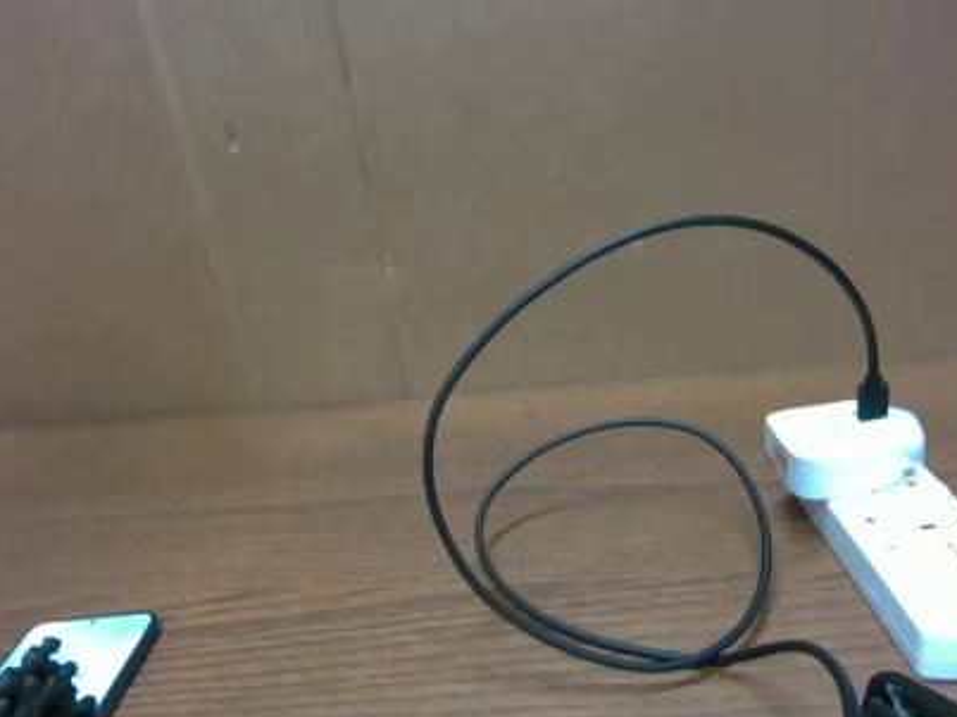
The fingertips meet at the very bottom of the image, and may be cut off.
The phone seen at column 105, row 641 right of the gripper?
no
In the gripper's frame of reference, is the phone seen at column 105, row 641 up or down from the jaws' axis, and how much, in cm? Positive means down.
19.7
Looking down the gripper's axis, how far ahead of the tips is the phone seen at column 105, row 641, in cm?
24.3
